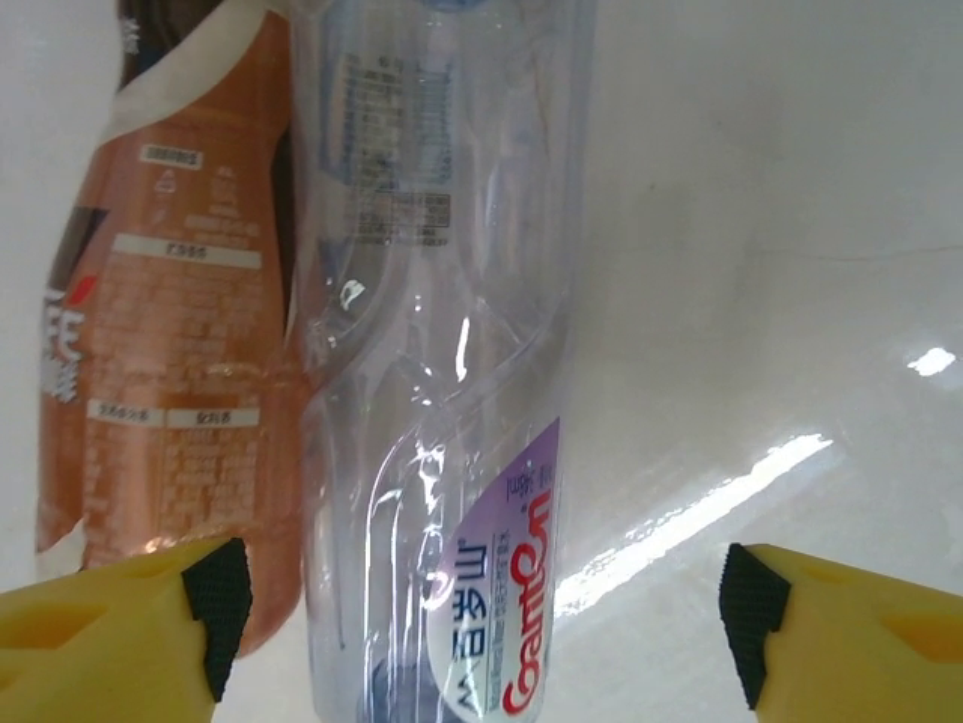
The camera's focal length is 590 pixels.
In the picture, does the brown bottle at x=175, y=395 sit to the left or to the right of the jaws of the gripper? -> Left.
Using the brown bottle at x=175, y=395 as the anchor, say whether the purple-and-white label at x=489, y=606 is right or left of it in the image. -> Right.
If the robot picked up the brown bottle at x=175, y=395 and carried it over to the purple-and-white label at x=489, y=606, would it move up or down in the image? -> Down.
